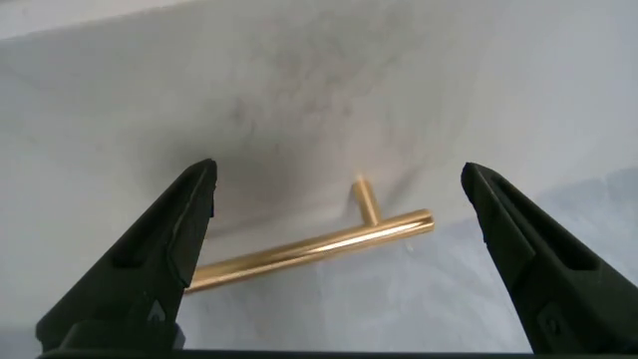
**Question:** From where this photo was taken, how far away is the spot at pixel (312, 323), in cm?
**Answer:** ~57.4 centimeters

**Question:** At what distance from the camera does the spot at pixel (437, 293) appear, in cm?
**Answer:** ~58.2 centimeters

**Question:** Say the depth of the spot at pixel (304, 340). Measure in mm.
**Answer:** ~562 millimeters

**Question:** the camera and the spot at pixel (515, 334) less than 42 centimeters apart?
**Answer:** no

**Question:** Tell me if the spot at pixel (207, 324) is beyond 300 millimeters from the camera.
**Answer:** yes

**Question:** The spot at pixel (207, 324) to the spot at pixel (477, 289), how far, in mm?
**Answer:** ~486 millimeters

